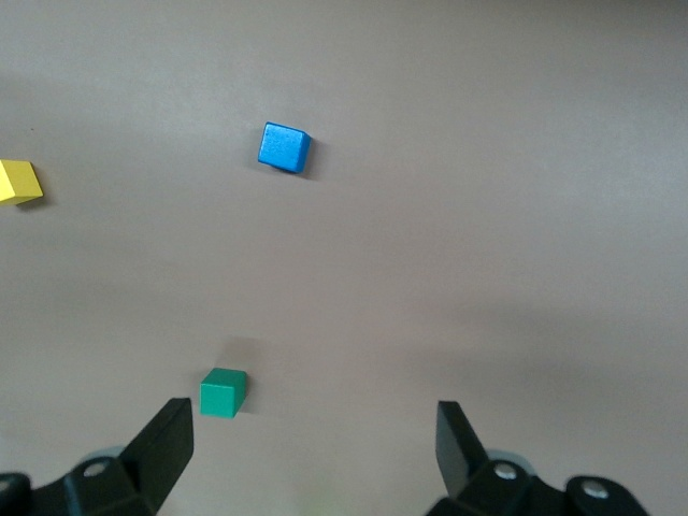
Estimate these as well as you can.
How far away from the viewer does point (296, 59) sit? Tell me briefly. Along the camera's viewing axis, point (296, 59) is 53.4 centimetres out.
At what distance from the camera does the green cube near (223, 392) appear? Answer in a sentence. In this image, the depth of the green cube near (223, 392) is roughly 57.0 centimetres.
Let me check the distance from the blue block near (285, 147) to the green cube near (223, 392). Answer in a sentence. The direct distance between the blue block near (285, 147) and the green cube near (223, 392) works out to 33.9 centimetres.
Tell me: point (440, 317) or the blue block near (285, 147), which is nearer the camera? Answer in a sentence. Point (440, 317) and the blue block near (285, 147) differ in depth, and the closer of them is the blue block near (285, 147).
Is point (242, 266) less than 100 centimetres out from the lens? yes
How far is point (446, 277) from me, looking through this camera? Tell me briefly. The camera sees point (446, 277) at a depth of 57.2 centimetres.
